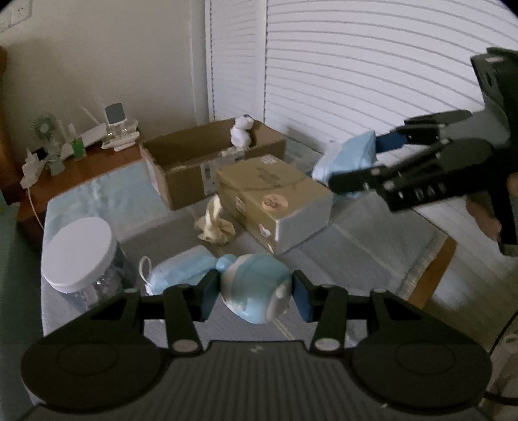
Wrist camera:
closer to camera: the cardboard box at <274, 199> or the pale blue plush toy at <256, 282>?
the pale blue plush toy
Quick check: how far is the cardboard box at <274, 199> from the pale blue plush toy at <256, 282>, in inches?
6.3 in
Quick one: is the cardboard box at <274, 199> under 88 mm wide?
no
